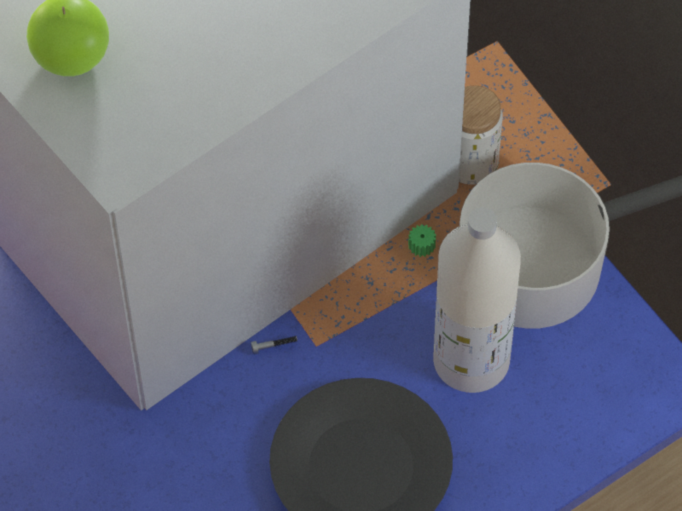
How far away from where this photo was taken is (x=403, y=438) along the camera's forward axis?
9.505 ft

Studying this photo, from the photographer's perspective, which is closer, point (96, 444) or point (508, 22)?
point (96, 444)

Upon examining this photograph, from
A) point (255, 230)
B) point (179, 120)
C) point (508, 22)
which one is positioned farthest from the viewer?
point (508, 22)

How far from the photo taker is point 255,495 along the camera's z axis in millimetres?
2867

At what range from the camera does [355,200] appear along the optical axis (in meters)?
2.893

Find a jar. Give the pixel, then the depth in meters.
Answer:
(480,134), 2.975 meters

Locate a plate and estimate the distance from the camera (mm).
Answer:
(361, 450), 2890 mm

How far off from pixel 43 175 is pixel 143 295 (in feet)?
0.550

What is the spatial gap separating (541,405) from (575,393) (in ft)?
0.137

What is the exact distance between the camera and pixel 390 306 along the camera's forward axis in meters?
2.987

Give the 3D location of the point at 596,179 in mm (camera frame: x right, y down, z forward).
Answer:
(305, -91, 3071)

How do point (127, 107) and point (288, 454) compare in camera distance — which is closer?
point (127, 107)

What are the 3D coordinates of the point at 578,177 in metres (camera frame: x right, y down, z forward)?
(0.274, -0.090, 2.961)

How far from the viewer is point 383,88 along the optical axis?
2739mm

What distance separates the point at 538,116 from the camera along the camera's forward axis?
3.117 metres

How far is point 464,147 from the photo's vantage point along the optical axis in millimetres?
2996

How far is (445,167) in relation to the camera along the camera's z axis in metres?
2.990

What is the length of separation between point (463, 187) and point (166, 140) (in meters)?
0.578

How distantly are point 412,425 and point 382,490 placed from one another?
0.278ft
